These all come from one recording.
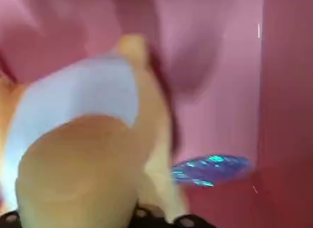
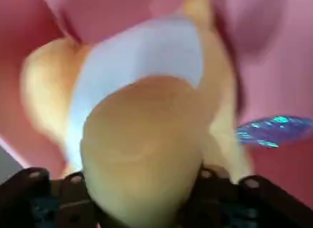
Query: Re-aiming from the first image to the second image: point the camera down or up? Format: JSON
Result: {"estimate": "down"}
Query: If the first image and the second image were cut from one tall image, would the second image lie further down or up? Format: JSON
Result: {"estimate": "down"}
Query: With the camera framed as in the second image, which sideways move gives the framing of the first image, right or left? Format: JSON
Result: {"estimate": "right"}
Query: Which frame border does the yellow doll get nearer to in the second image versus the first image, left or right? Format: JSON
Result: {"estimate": "right"}
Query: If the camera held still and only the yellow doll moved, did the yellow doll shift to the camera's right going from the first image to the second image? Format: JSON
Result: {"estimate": "yes"}
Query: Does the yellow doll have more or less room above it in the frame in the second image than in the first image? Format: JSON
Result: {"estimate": "less"}
